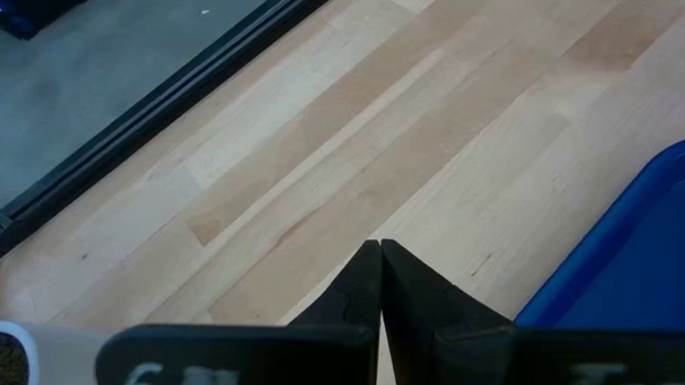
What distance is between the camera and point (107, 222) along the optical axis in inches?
13.43

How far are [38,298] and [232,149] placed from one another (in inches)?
8.64

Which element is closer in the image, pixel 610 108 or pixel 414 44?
pixel 610 108

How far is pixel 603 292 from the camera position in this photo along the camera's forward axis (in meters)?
0.234

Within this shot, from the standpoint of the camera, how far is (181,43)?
200.4 cm

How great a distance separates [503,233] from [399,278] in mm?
216

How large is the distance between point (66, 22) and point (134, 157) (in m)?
2.734

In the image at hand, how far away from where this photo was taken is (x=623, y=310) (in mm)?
228

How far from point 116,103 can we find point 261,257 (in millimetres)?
2021

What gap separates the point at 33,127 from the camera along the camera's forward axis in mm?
1921

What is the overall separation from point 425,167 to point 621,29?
0.749ft

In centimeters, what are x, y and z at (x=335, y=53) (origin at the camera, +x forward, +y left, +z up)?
(38.5, 0.7, 14.9)

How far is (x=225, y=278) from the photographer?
292 millimetres

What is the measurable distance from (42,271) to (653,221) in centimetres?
51.0

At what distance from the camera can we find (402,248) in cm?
9.5

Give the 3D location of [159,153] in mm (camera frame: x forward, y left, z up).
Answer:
(367, 189, 40)

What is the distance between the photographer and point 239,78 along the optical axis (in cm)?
39.5

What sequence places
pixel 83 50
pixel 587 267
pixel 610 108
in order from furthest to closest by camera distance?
pixel 83 50 > pixel 610 108 > pixel 587 267

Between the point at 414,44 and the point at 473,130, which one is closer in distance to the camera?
the point at 473,130

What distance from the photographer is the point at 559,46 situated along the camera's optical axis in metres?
0.332

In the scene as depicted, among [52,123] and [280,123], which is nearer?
[280,123]

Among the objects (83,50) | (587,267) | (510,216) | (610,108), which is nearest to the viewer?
(587,267)

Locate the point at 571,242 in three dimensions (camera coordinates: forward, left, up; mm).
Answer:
(252, -164, -35)
